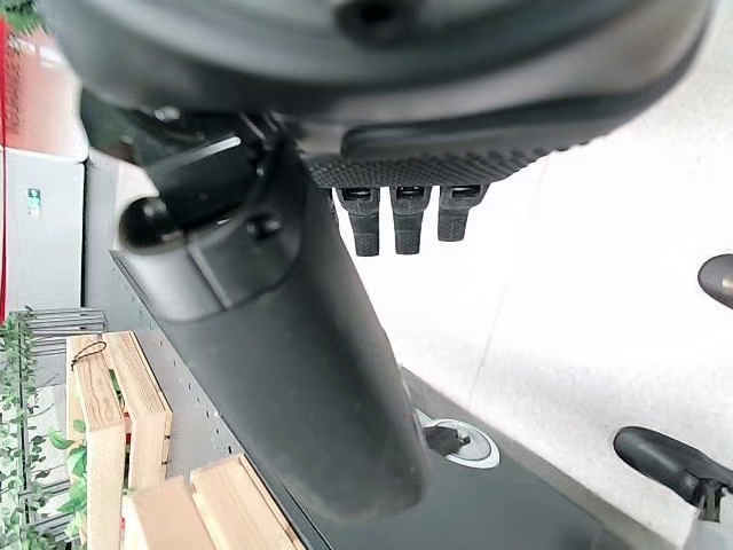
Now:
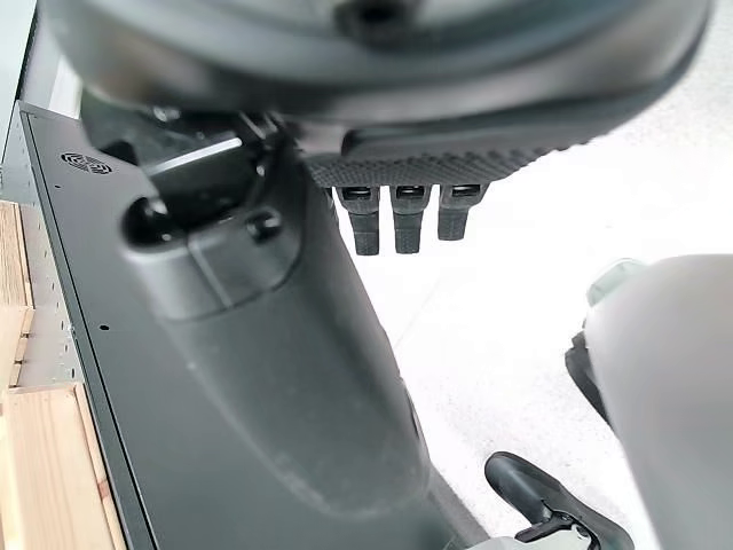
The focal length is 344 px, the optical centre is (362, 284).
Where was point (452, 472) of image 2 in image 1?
[580, 470]
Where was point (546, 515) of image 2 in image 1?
[691, 482]
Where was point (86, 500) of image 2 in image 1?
[281, 543]
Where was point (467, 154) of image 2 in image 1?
on the gripper
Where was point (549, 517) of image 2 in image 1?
[695, 484]
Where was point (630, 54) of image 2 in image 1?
on the gripper
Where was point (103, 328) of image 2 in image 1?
hidden
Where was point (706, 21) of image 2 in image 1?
on the gripper
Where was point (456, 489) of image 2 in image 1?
[590, 486]
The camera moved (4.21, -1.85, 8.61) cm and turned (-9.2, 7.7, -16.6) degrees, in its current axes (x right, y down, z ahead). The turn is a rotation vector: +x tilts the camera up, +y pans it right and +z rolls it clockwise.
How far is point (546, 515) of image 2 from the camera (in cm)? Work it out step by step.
Match in image 1: (691, 482)
Lens distortion: too large to triangulate
Depth by eye ≈ 45.8 cm
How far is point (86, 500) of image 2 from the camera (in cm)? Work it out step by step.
Match in image 1: (281, 543)
Lens distortion: small
Without the rotation = (281, 543) rotated by (9.2, -7.7, 16.6) degrees = (180, 439)
Disparity in x = 180 - 86 = 94 px
Pixels from centre = 180 - 362 = -182 px
Depth = (focal length * move right - pixels from centre * move ahead) / disparity = (344 * 4.21 - (-182) * 8.61) / 94 = (1448.24 - (-1567.02)) / 94 = 3015.26 / 94 = 32.1 cm
